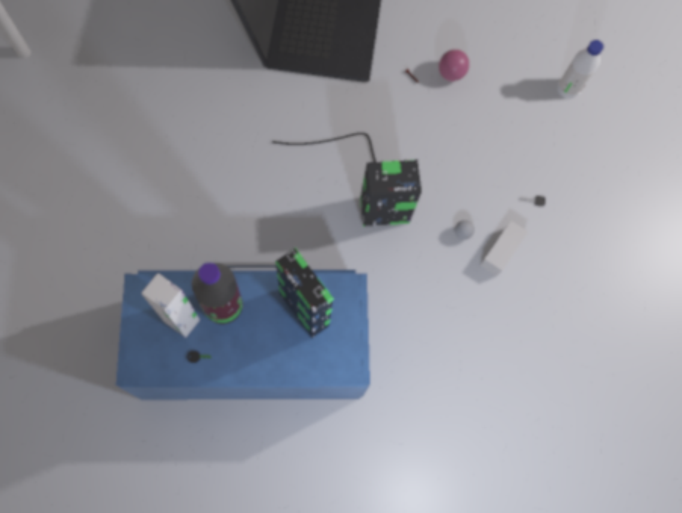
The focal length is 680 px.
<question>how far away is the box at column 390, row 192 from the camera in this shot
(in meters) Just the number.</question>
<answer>1.26</answer>
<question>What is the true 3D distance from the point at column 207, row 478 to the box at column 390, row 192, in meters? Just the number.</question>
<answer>0.62</answer>
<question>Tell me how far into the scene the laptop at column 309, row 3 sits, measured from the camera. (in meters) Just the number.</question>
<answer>1.56</answer>
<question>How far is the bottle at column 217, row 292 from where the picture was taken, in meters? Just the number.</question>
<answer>1.03</answer>
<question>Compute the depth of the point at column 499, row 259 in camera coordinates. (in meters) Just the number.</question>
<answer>1.36</answer>
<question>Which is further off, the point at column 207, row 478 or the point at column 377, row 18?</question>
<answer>point at column 377, row 18</answer>
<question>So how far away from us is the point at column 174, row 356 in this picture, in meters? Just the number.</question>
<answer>1.14</answer>
